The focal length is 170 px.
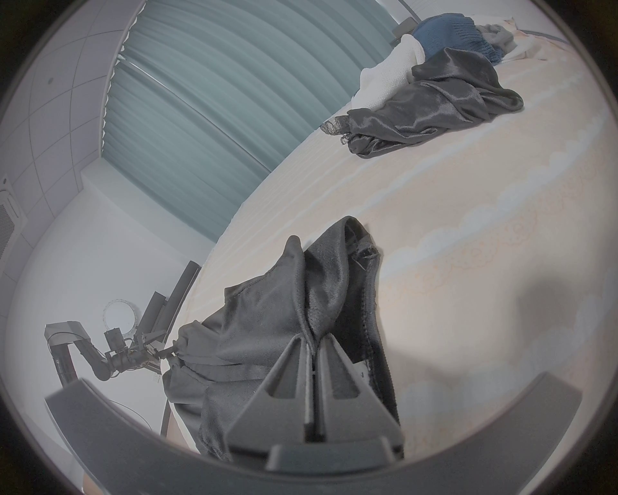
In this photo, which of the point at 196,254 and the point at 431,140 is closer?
the point at 431,140

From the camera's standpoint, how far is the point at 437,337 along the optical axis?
0.197 feet

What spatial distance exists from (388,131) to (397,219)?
4.68 inches

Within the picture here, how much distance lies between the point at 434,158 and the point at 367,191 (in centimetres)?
7.3

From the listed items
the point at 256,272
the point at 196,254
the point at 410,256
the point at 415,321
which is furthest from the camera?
the point at 196,254

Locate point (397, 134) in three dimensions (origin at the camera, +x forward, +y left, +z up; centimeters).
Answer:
(14.8, -9.7, 12.3)

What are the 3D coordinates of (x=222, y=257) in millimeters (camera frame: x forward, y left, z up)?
(599, 331, -40)

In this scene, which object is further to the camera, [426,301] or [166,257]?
[166,257]

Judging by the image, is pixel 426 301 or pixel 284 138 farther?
pixel 284 138

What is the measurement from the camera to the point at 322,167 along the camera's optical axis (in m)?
0.328

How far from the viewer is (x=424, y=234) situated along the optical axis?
9.4cm

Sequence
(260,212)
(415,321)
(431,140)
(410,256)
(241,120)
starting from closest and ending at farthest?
(415,321)
(410,256)
(431,140)
(260,212)
(241,120)

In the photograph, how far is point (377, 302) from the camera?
94 millimetres

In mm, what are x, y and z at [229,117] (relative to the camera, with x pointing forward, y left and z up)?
(1124, 676, 1110)

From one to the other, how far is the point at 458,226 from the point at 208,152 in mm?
1928

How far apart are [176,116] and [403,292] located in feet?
6.833

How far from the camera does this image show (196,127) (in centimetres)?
117.2

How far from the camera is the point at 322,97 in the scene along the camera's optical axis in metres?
1.015

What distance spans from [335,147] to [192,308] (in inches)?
28.79

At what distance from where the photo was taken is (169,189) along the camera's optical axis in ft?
5.569

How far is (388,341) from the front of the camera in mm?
76

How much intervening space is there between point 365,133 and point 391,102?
57mm

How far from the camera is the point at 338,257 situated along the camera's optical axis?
11.3 centimetres
